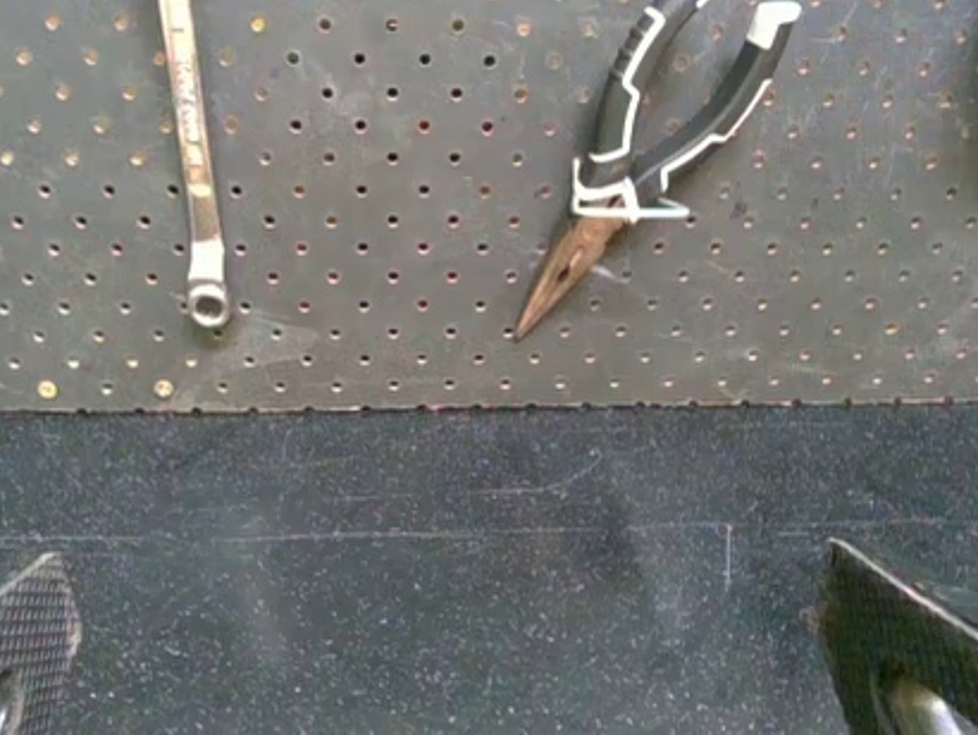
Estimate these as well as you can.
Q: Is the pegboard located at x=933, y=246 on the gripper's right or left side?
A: right
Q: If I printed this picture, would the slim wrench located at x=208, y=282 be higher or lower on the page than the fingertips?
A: higher
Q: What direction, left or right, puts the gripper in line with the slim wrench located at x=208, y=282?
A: left
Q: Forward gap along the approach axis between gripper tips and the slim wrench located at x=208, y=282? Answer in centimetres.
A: roughly 21.7 cm
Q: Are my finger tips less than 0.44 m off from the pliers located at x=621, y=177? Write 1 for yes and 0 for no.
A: 1
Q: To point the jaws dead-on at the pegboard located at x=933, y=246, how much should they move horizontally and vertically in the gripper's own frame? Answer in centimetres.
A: right 21.1 cm, down 5.6 cm
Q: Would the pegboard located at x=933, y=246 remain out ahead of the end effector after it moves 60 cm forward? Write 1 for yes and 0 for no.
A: 0
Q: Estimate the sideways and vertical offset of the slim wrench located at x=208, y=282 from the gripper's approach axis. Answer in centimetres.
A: left 10.6 cm, down 6.1 cm
